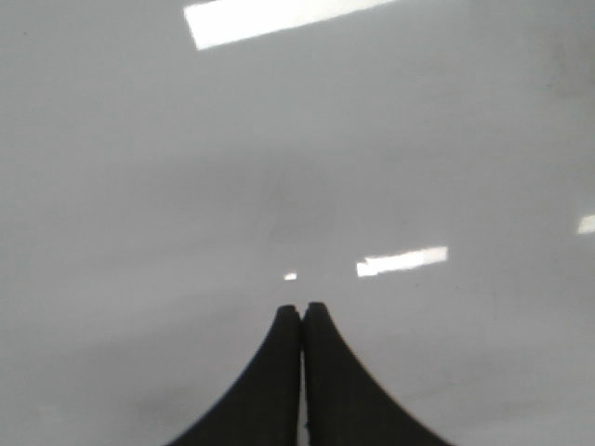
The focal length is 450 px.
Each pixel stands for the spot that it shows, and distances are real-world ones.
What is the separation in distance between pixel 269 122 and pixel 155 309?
83 mm

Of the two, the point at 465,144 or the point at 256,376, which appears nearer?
the point at 256,376

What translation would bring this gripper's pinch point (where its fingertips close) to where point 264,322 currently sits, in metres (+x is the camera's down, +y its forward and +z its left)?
(0.009, 0.053, 0.014)

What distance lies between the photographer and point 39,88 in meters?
0.18

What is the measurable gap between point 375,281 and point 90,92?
0.13 m

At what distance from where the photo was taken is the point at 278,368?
0.271ft

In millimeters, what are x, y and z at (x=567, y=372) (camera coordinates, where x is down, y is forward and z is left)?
(56, 162, -94)

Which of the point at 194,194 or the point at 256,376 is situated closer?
the point at 256,376

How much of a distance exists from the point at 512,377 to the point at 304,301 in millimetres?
79

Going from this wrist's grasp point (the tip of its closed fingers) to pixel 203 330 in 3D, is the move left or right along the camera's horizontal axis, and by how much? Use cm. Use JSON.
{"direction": "left", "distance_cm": 3.8}

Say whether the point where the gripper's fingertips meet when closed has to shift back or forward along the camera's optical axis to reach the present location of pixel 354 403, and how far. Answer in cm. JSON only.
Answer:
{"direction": "back", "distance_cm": 4.6}

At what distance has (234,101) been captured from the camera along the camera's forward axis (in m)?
0.17

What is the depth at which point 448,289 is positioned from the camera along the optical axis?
0.17 meters

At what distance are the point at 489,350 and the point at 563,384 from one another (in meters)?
0.03

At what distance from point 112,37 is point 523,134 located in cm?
15.8

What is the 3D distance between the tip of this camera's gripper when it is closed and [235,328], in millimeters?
60

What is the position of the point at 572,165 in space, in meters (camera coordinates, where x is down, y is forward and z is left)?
(-0.017, 0.164, -0.097)

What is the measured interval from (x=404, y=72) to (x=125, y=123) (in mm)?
108

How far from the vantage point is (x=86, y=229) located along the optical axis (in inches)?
6.91

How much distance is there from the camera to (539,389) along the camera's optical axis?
0.16 metres

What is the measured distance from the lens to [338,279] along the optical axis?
0.17 meters

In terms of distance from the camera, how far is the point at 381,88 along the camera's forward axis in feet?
0.56

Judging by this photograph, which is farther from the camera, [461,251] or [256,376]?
[461,251]

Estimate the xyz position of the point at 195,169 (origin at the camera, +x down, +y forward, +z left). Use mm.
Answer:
(-17, 173, 40)

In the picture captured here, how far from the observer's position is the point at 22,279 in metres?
0.18
